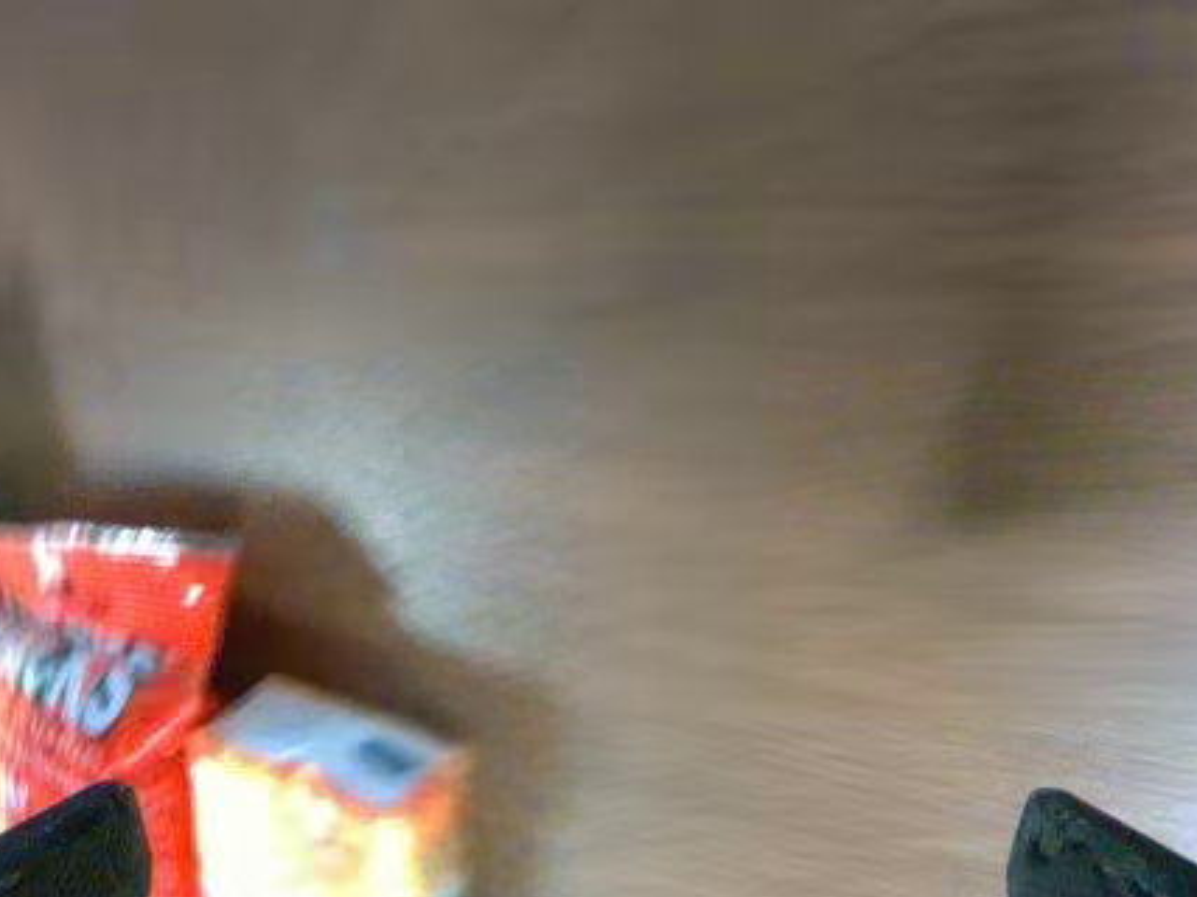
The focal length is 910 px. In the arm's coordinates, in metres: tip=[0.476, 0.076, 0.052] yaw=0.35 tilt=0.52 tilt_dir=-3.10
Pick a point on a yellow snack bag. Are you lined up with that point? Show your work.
Yellow snack bag: at (323, 783)
Going straight down, the gripper lands at: (755, 629)
Error right in the picture ~ -0.070 m
Error up in the picture ~ -0.035 m
Picture right, in the arm's axes = (cos(yaw), sin(yaw)) = (cos(0.35), sin(0.35)) = (0.939, 0.343)
Picture up, in the arm's axes = (-sin(yaw), cos(yaw)) = (-0.343, 0.939)
Move = error right * picture right + error up * picture up = -0.070 * (0.939, 0.343) + (-0.035) * (-0.343, 0.939) = (-0.054, -0.057) m
Target = tip + move = (0.476, 0.076) + (-0.054, -0.057) = (0.422, 0.019) m
Length of the move = sqrt((-0.054)**2 + (-0.057)**2) = 0.079 m
Lined up (within 0.02 m)? 0.079 >= 0.02, so no
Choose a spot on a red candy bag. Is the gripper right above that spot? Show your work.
Red candy bag: at (107, 590)
Going straight down, the gripper lands at: (755, 629)
Error right in the picture ~ -0.142 m
Error up in the picture ~ -0.014 m (measured parallel to the ground, though from here the point appears above the landing spot)
Picture right, in the arm's axes = (cos(yaw), sin(yaw)) = (cos(0.35), sin(0.35)) = (0.939, 0.343)
Picture up, in the arm's axes = (-sin(yaw), cos(yaw)) = (-0.343, 0.939)
Move = error right * picture right + error up * picture up = -0.142 * (0.939, 0.343) + (-0.014) * (-0.343, 0.939) = (-0.129, -0.062) m
Target = tip + move = (0.476, 0.076) + (-0.129, -0.062) = (0.347, 0.014) m
Length of the move = sqrt((-0.129)**2 + (-0.062)**2) = 0.143 m
Lined up (within 0.02 m)? 0.143 >= 0.02, so no
